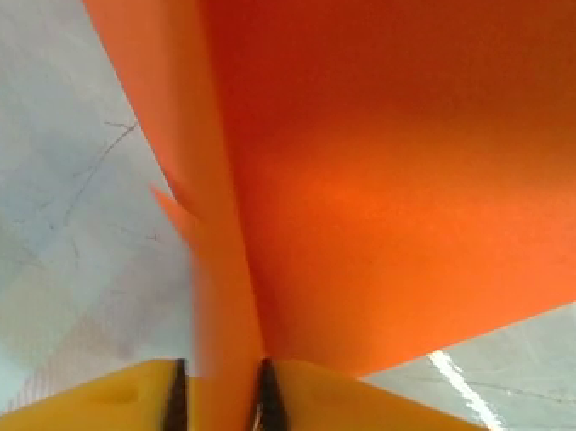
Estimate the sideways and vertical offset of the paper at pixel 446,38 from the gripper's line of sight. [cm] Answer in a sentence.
Before approaching the paper at pixel 446,38, the arm must first move 2.8 centimeters to the right and 4.7 centimeters up.
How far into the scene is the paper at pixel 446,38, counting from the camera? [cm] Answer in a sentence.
The distance between the camera and the paper at pixel 446,38 comes out to 8.4 centimeters.
